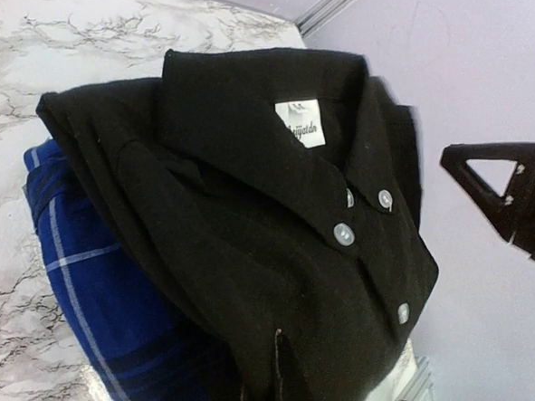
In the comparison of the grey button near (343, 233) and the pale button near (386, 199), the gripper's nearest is the grey button.
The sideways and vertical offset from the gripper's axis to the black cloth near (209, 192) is 2.2 centimetres to the left and 3.3 centimetres up.
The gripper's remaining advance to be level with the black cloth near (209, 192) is 5.3 centimetres.
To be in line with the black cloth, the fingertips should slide 2.2 centimetres to the left.
